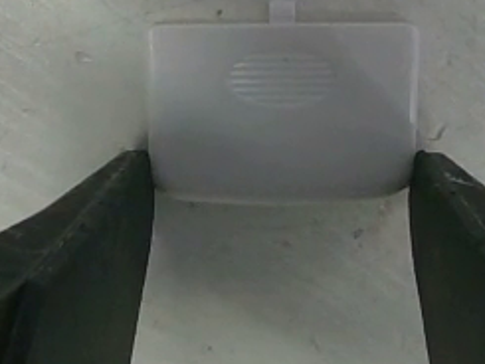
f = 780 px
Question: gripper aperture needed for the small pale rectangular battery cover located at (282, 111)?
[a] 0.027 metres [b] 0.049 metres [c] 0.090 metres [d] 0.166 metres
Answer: b

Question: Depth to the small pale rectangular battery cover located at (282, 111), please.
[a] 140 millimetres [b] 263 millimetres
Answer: a

